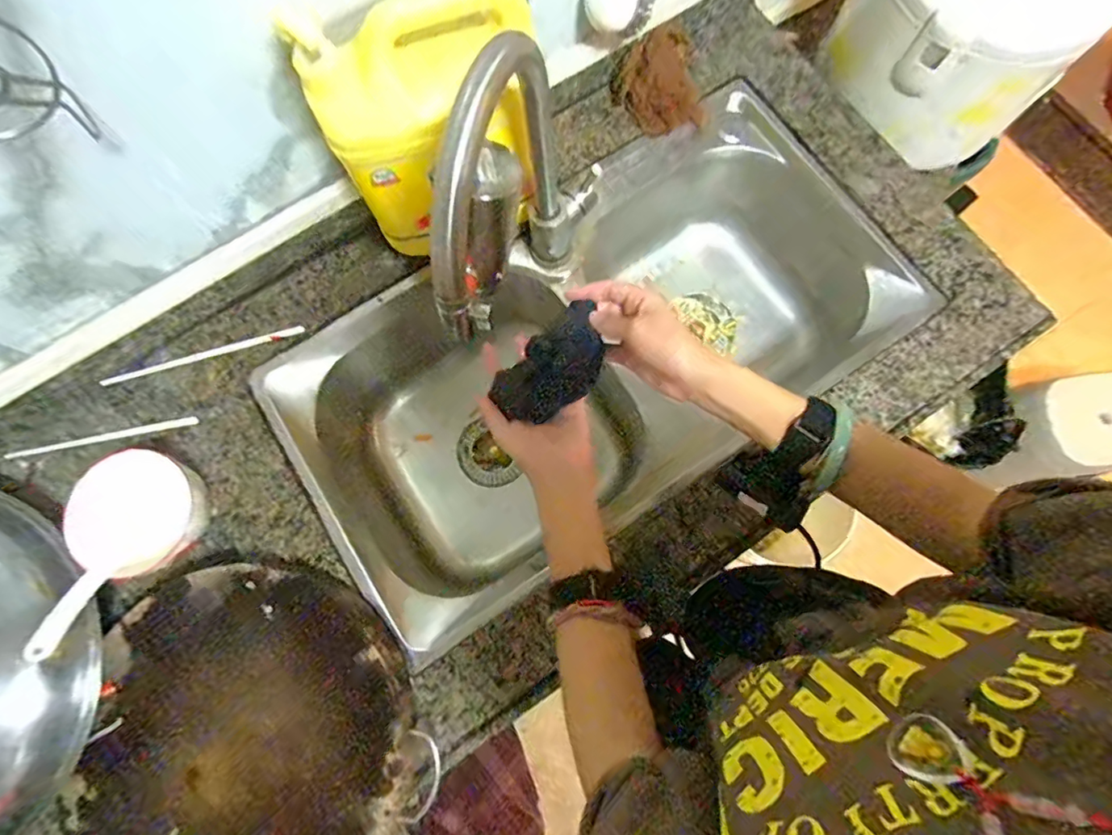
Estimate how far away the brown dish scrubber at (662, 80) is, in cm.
70.7
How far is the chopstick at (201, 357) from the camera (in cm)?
64.0
